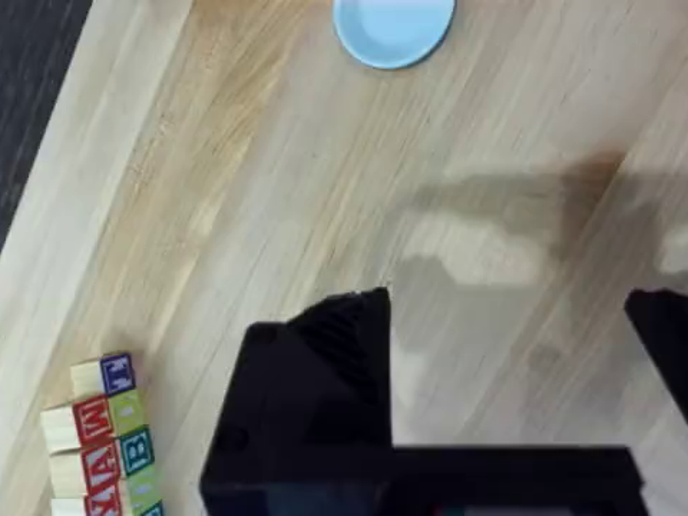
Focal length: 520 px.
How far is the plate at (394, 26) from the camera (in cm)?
34.2
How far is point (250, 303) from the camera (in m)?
0.384
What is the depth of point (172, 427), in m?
0.411
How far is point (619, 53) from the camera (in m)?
0.302
